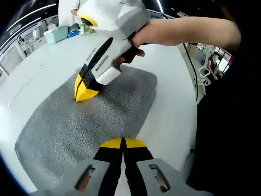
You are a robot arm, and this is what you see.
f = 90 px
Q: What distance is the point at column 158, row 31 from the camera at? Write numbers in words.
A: eight centimetres
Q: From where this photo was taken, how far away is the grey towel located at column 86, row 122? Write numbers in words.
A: thirteen centimetres
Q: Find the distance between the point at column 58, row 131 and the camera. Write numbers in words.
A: eleven centimetres
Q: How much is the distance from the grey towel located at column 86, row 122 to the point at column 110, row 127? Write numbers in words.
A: four centimetres
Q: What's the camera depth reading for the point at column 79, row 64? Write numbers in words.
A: twenty-two centimetres
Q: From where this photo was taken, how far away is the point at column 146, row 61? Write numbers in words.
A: twenty-eight centimetres
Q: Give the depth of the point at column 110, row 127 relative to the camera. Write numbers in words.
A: thirteen centimetres
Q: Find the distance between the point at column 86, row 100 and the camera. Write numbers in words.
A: fifteen centimetres
